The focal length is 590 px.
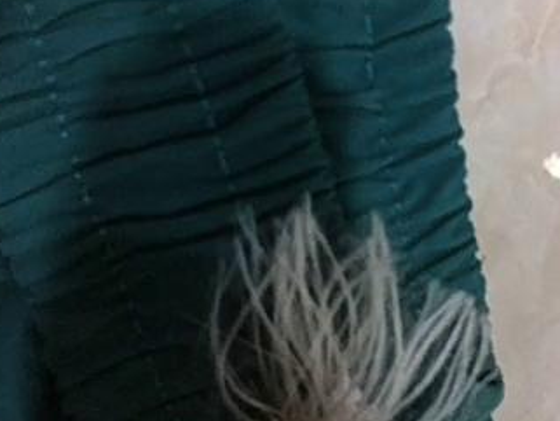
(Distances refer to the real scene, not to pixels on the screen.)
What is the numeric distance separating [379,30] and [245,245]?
0.04 meters

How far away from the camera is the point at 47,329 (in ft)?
0.32

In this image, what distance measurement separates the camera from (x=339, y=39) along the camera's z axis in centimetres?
10.1

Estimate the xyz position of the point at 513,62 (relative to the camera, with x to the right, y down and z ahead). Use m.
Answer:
(0.053, -0.034, 0.126)

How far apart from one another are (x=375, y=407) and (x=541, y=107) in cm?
8.2

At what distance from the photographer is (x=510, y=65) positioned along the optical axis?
0.13 meters

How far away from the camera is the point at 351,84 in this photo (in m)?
0.10

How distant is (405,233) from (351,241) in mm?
10

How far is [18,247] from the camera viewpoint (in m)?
0.09

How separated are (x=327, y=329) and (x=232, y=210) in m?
0.03

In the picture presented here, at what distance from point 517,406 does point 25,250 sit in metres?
0.12

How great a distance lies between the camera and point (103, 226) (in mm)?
95

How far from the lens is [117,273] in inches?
3.80

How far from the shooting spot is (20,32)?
0.09 metres

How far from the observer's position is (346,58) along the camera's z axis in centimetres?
10.1

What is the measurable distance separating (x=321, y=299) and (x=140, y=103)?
4.3 cm

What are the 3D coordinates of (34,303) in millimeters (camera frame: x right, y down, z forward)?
(-42, 16, 96)

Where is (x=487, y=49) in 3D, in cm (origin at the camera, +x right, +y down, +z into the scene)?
(4.6, -3.6, 12.3)
